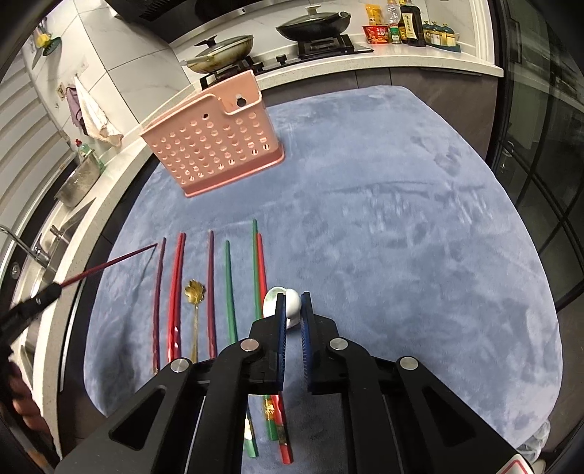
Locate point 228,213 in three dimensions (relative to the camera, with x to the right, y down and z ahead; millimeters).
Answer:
(-90, -44, 303)

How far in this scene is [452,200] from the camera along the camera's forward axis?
0.21m

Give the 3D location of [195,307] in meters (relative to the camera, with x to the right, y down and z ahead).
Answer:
(-0.112, 0.071, 0.234)

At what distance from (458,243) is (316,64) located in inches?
26.45

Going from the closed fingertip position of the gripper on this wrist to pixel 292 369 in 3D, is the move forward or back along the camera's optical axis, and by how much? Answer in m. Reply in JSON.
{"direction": "forward", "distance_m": 0.040}

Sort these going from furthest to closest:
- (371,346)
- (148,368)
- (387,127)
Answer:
(387,127), (148,368), (371,346)

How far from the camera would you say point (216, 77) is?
30.41 inches

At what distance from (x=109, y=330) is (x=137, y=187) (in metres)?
0.44

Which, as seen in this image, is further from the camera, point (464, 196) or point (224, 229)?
point (224, 229)

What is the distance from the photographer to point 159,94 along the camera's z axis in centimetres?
75.4

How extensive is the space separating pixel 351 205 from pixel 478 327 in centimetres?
18.5

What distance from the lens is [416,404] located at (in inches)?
1.80

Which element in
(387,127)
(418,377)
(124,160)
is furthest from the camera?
(124,160)

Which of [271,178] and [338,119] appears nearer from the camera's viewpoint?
[271,178]

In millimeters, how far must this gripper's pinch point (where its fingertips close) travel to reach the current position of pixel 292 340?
73

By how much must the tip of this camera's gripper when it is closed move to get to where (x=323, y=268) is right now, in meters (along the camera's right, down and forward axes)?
(0.027, -0.014, 0.086)

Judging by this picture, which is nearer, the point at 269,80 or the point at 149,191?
the point at 149,191

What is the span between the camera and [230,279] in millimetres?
237

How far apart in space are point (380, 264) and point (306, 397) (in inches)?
5.27

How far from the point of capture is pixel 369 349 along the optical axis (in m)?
0.16

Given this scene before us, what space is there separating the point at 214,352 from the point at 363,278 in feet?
0.52

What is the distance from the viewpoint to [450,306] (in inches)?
6.10

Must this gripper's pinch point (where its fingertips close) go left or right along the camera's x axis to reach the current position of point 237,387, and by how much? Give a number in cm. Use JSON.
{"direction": "left", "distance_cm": 1.8}

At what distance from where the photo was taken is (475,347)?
0.415ft

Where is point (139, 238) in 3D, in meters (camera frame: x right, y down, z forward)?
(-0.288, -0.012, 0.353)

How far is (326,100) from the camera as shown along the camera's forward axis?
43.6cm

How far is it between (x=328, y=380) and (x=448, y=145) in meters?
0.35
